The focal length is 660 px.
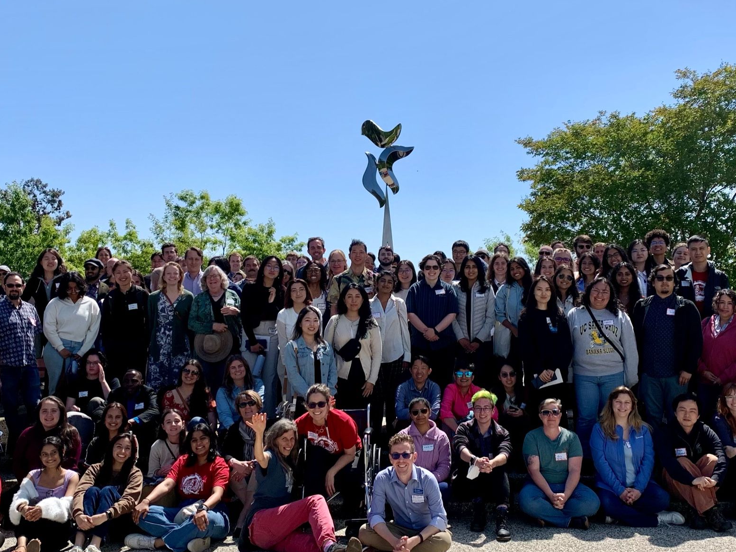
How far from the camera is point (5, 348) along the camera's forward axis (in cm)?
651

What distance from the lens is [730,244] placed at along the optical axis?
1883 cm

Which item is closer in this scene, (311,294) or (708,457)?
(708,457)

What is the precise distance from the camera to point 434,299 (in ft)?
23.5

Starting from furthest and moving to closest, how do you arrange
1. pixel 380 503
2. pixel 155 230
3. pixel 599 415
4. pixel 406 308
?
pixel 155 230 → pixel 406 308 → pixel 599 415 → pixel 380 503

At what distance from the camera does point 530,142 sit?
2394 centimetres

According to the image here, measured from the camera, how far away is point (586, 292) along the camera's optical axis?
6.65 m

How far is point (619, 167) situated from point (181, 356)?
17.0 m

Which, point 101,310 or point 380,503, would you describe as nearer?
point 380,503

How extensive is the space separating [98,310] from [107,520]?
2.45 meters

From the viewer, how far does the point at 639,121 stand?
21060 mm

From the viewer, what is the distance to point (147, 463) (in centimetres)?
634

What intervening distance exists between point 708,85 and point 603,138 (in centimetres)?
337

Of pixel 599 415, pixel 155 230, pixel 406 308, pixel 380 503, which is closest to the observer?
pixel 380 503

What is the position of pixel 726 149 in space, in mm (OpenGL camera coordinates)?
(9995, 3517, -18311)

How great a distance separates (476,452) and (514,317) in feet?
5.78

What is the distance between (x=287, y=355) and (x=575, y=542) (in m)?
3.01

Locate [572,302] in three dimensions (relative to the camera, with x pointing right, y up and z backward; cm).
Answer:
(213, -28, -686)

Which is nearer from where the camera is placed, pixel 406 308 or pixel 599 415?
pixel 599 415

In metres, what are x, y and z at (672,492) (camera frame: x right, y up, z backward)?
(2.70, -1.91, -5.82)

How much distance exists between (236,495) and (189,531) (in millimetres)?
652

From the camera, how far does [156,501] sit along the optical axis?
214 inches

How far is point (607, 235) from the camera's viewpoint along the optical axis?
20.2 metres
